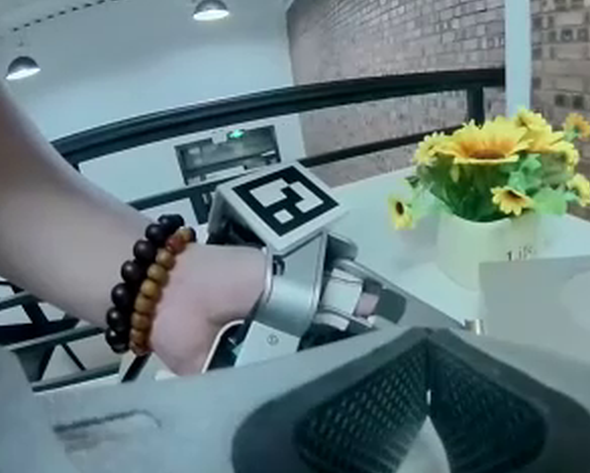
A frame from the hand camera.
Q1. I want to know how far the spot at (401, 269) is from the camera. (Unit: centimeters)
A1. roughly 35.9 centimeters

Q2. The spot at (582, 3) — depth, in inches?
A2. roughly 19.2 inches

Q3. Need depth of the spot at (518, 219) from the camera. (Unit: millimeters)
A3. roughly 240 millimeters

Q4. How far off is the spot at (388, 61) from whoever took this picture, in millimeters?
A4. roughly 1904 millimeters

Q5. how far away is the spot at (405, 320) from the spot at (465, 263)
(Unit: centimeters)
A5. roughly 14.5 centimeters

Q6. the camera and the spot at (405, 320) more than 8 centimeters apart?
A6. yes

